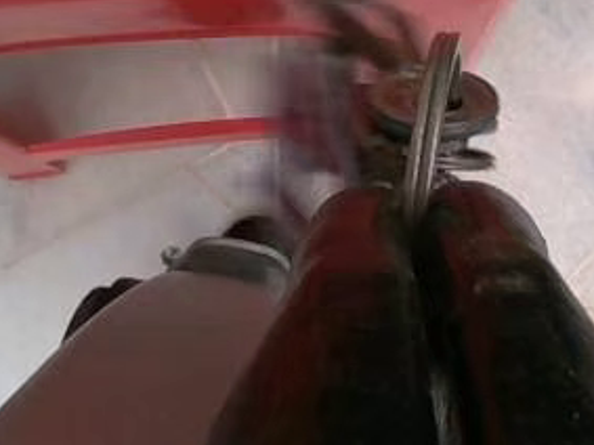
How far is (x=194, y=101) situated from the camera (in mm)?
628

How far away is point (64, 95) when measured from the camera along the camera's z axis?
629mm

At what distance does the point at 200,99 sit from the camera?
24.72 inches

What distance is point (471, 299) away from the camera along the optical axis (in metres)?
0.069

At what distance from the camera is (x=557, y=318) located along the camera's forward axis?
0.216 ft

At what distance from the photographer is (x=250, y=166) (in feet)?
2.076

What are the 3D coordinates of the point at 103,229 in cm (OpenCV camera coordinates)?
(-14.3, 0.5, 63.8)

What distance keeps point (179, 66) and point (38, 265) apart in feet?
0.590

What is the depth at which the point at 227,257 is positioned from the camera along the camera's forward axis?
317 millimetres

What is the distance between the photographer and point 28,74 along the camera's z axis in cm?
62.7

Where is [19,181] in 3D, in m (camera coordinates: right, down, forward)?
(-0.204, -0.031, 0.635)

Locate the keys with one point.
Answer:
[414,116]
